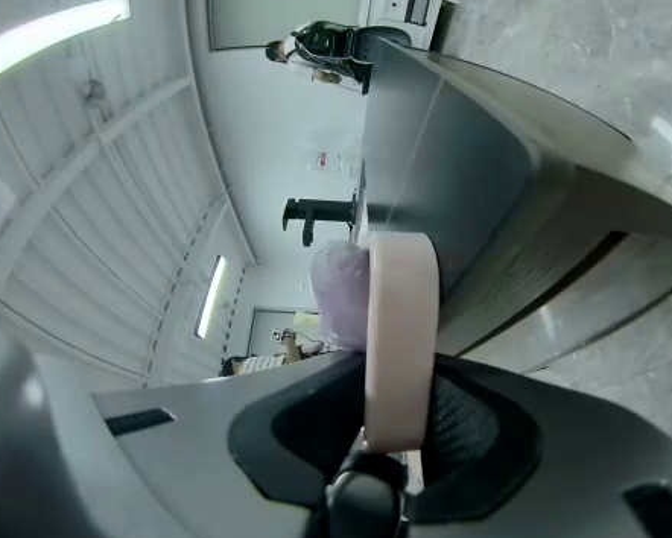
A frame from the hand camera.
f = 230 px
the dish located at x=399, y=325 z distance from camera: 8 centimetres
the spot at x=233, y=205 z distance from camera: 380 centimetres
the spot at x=355, y=163 z distance from camera: 274 centimetres
the spot at x=204, y=207 z distance from camera: 333 centimetres
the spot at x=204, y=132 z distance from camera: 261 centimetres
the spot at x=239, y=82 z distance from camera: 220 centimetres
the spot at x=342, y=142 observed depth: 273 centimetres
the spot at x=198, y=172 depth estimate: 299 centimetres
